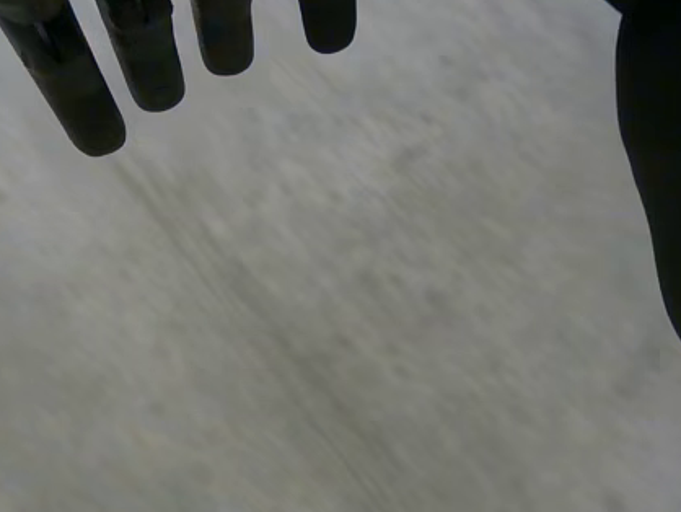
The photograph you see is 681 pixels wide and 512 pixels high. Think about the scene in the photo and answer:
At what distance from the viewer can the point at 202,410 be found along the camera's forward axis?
0.686m

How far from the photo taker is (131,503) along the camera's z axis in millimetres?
639

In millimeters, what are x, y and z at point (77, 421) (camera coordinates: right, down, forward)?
(-275, 174, 661)

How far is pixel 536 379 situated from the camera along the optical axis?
0.776 metres

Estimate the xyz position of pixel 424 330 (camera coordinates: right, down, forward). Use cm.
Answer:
(10.2, 9.1, 77.0)

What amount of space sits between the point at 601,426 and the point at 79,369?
616mm

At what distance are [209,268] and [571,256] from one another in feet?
1.548

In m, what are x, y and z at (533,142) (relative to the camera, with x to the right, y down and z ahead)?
(0.272, -0.158, 0.907)

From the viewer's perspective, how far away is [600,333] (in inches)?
32.18

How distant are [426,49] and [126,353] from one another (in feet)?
1.919

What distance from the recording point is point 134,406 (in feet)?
2.216

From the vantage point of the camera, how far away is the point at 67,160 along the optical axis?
2.537 ft

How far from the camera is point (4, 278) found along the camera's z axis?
2.317 ft

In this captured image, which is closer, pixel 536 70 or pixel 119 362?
pixel 119 362

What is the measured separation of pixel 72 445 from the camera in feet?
2.135

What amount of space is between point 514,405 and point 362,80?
47.4 cm

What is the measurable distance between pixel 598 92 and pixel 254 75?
51.0cm

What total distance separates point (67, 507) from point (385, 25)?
73.9cm

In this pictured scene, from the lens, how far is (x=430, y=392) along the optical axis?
2.436ft
